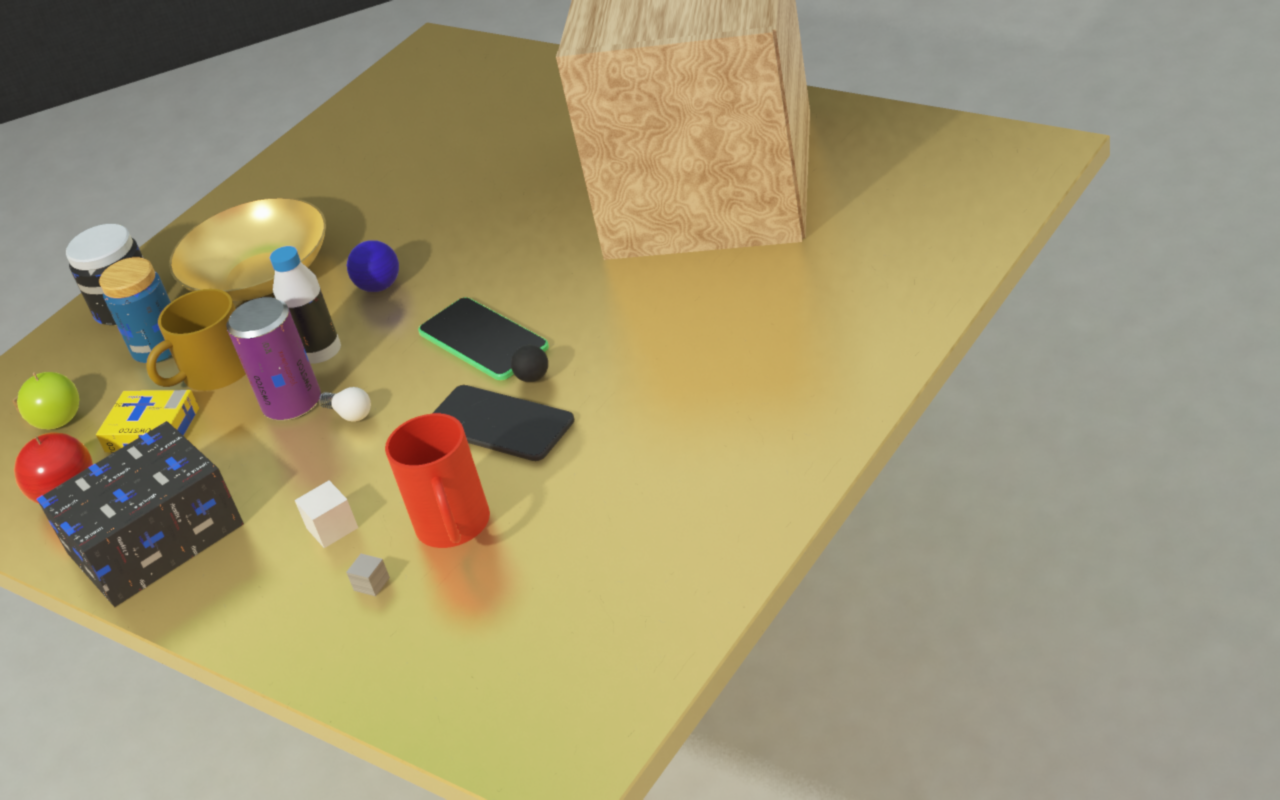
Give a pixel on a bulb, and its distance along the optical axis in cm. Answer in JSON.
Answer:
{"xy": [347, 403], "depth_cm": 175.6}

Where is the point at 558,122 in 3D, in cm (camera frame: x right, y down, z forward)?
(-10.5, -35.9, 218.1)

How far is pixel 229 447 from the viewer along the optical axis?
1.785 metres

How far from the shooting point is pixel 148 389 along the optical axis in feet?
6.207

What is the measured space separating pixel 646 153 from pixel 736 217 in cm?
12.7

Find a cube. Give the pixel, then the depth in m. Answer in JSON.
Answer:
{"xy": [326, 514], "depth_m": 1.620}

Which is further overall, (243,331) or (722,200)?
(722,200)

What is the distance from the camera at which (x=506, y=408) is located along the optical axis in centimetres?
173.8

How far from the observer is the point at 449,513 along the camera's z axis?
153.5cm

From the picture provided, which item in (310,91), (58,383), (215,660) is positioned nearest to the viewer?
(215,660)

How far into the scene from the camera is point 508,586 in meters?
1.552

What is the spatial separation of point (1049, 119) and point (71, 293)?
1.983 metres

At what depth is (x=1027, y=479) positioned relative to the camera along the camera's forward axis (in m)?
2.537

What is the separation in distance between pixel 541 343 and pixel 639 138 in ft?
0.803

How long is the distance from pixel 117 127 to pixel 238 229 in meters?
2.056

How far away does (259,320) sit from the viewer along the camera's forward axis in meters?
1.738

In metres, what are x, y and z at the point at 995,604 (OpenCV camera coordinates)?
(0.498, 0.287, 2.362)

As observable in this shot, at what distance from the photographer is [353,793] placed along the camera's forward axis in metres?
2.310

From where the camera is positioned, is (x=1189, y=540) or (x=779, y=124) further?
(x=1189, y=540)
